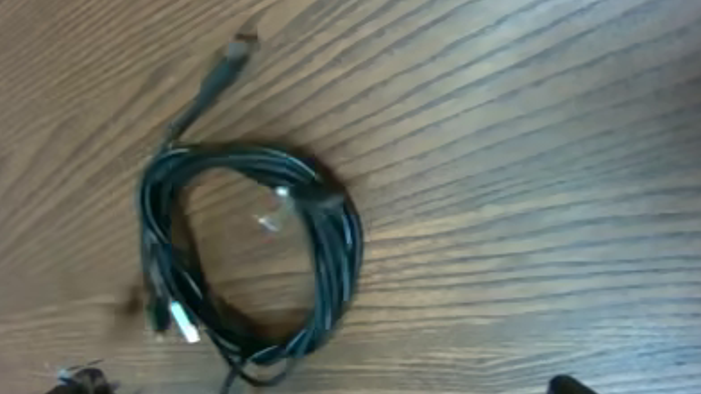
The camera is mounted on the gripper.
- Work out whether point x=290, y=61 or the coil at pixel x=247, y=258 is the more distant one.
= coil at pixel x=247, y=258
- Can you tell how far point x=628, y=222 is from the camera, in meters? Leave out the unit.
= 0.229
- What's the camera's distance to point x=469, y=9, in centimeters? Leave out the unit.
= 23.0
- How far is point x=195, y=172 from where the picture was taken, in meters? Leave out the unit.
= 0.325
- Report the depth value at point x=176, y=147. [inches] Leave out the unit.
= 12.9
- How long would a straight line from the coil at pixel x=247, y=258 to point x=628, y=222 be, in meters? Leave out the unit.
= 0.198
